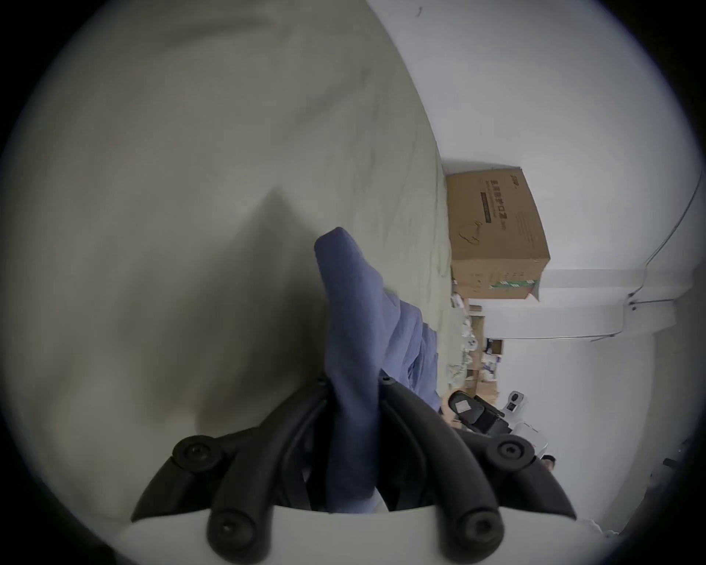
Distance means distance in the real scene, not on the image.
| est. distance the point at column 218, row 351 to the point at column 409, row 294 | 27 cm. |
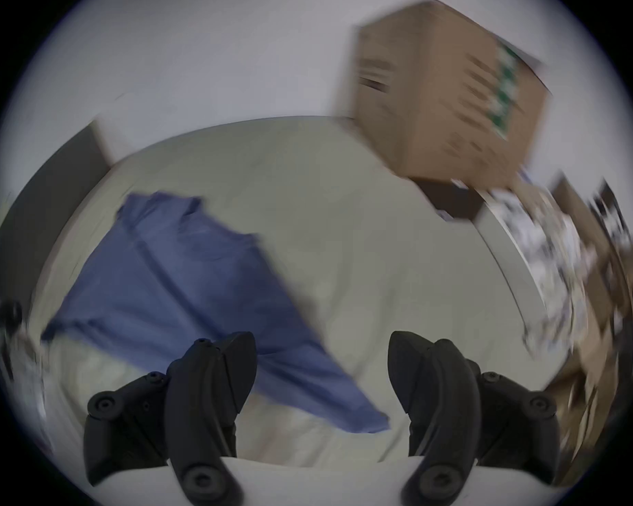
| est. distance the point at column 158, row 237 to the point at column 290, row 419 | 39 cm. |
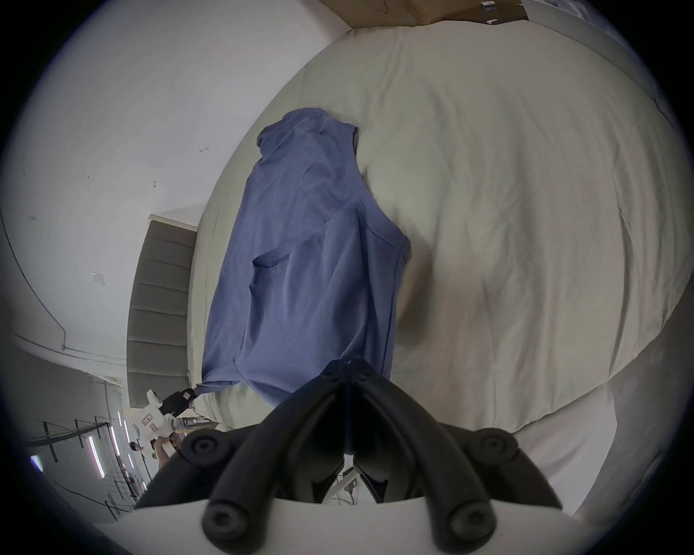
| est. distance the point at column 399, row 119 to the point at column 260, row 434 | 28 cm. |
